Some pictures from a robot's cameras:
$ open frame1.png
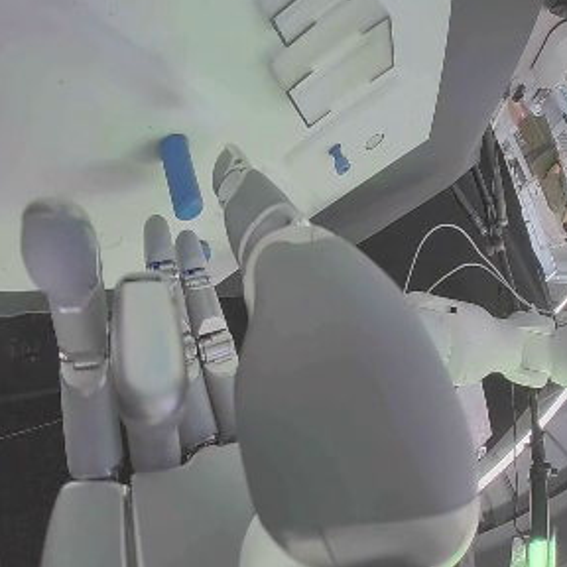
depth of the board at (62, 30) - 0.063 m
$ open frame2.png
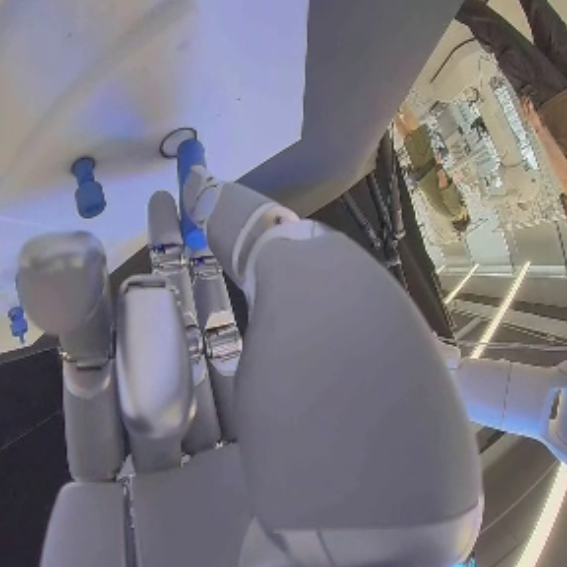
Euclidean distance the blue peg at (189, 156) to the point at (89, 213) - 0.053 m
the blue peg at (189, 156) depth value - 0.123 m
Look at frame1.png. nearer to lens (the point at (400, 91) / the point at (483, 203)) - the point at (400, 91)
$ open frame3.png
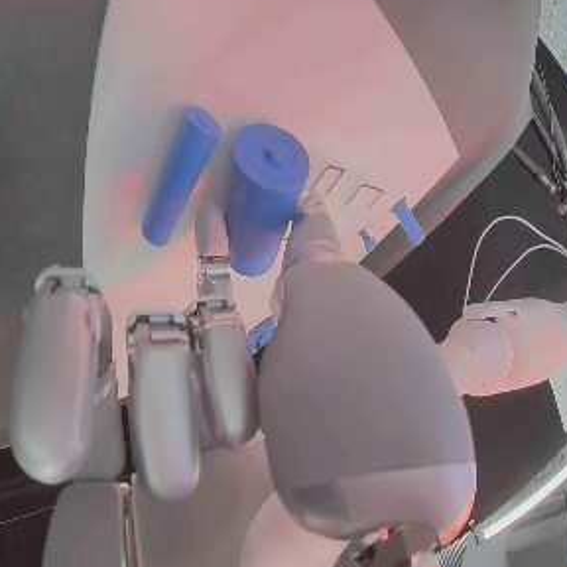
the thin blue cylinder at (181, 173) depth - 0.086 m
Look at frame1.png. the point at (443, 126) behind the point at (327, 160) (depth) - 0.048 m
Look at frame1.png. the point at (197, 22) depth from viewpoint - 0.093 m
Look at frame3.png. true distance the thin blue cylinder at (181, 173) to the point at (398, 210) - 0.235 m
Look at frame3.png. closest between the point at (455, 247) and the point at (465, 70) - the point at (465, 70)
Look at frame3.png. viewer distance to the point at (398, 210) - 0.260 m
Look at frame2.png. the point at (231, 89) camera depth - 0.119 m
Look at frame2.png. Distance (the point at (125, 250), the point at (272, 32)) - 0.186 m
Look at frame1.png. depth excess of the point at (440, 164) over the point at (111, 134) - 0.314 m
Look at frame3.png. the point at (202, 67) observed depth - 0.073 m
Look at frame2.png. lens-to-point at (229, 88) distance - 0.117 m
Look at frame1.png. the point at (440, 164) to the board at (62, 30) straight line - 0.538 m
